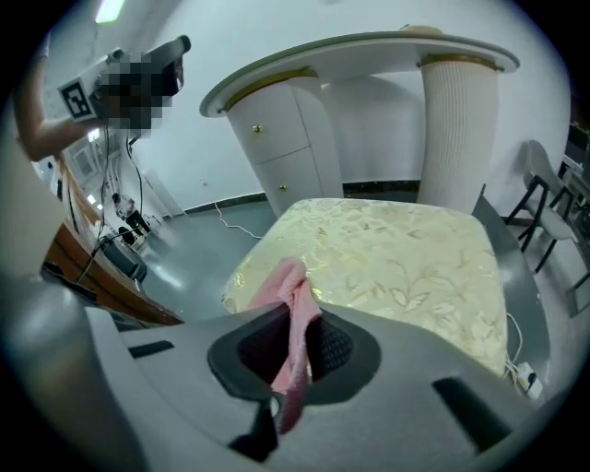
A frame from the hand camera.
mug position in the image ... not in this picture
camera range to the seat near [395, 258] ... 13.2 centimeters
